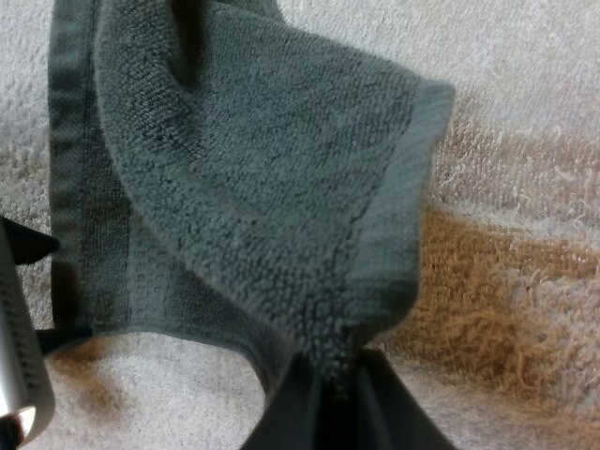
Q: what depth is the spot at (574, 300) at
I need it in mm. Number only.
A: 228
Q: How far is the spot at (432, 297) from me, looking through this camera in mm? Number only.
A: 242
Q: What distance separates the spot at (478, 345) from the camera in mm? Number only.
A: 237
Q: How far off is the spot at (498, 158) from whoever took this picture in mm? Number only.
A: 237
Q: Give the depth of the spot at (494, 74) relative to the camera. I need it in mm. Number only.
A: 240
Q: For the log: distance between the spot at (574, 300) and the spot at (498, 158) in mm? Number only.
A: 64
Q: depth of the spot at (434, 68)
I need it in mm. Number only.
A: 246
